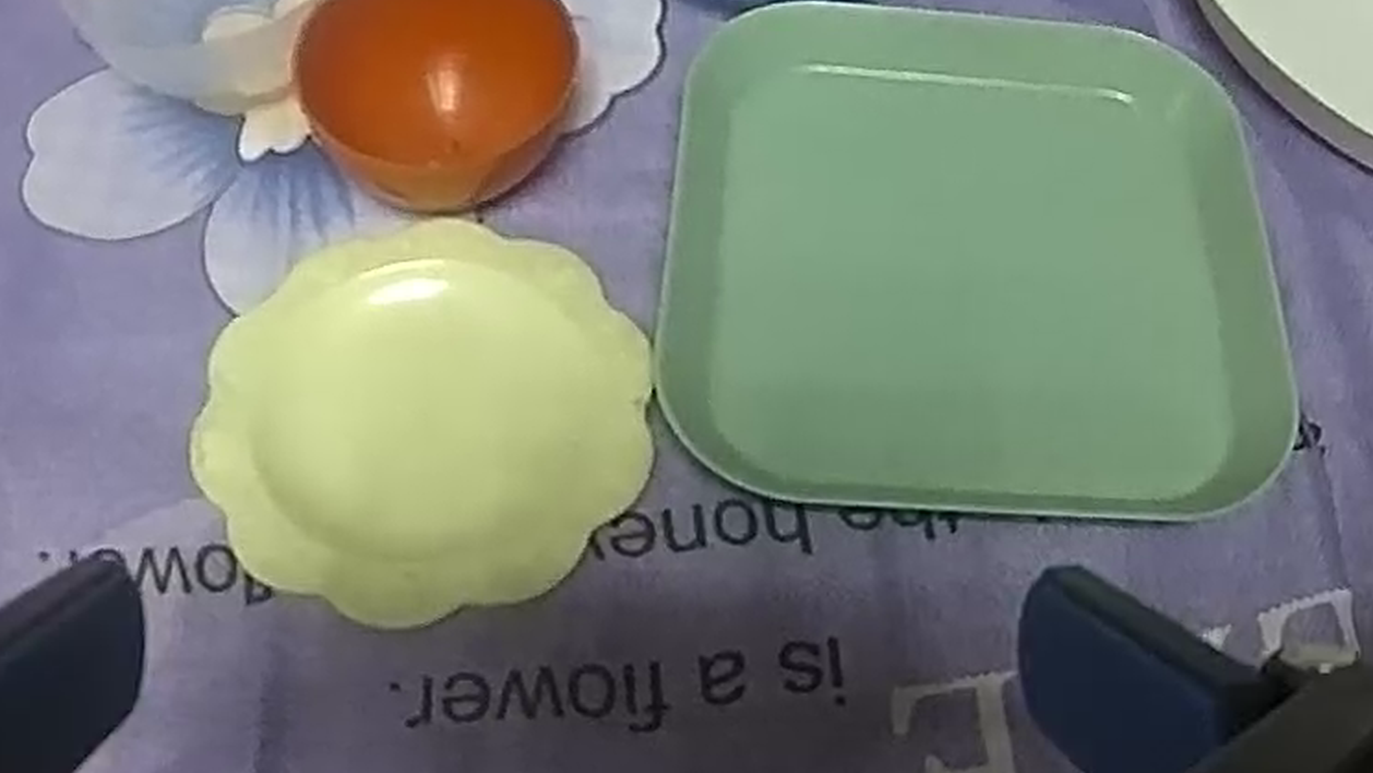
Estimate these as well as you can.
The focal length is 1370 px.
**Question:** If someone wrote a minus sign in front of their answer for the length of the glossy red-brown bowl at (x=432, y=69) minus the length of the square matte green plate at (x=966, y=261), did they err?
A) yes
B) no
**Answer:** B)

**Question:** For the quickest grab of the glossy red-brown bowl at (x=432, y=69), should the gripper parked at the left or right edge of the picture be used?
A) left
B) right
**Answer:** A)

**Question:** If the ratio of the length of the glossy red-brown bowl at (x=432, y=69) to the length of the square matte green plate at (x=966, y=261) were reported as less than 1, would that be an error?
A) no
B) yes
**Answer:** A)

